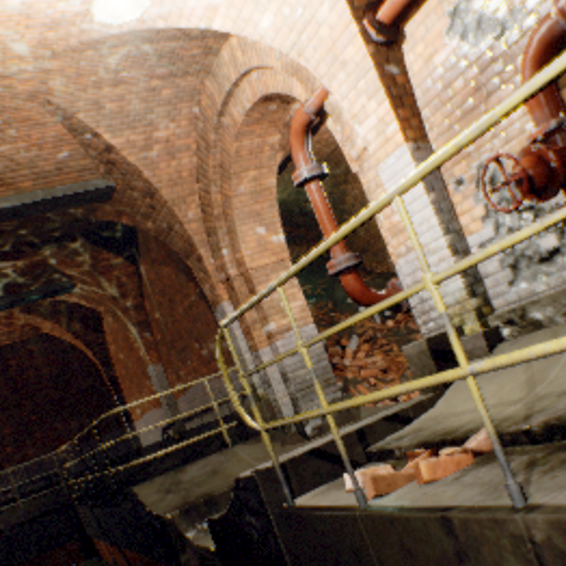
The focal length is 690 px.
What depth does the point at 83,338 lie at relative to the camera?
59.9 ft

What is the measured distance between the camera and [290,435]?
370 inches

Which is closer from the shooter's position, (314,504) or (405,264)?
(314,504)

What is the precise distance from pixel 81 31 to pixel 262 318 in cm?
434

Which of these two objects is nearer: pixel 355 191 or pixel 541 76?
pixel 541 76

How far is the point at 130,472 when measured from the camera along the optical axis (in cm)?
1726

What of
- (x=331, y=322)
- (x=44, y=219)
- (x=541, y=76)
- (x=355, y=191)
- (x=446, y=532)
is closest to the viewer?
(x=541, y=76)

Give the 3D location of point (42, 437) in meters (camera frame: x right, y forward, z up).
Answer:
(-6.19, 17.83, -4.06)

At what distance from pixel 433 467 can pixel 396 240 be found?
306cm

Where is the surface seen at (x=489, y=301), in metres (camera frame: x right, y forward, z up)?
(1.70, 5.61, -0.17)

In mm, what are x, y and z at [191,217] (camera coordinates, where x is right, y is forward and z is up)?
(-1295, 10045, 900)

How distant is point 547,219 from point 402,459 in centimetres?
289

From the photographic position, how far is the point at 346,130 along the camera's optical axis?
6538 mm

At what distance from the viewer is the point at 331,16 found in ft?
19.0

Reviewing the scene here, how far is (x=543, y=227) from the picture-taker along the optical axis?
83.6 inches

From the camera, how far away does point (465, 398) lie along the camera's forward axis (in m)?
5.03

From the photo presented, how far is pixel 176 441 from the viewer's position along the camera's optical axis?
1425 centimetres

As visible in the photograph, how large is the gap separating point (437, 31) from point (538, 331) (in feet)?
7.90

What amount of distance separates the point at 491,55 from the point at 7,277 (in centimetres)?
1072

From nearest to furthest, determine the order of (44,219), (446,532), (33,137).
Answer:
(446,532)
(33,137)
(44,219)

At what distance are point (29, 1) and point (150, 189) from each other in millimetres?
3797

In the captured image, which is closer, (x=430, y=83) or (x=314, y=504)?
(x=314, y=504)

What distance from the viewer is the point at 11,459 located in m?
17.4
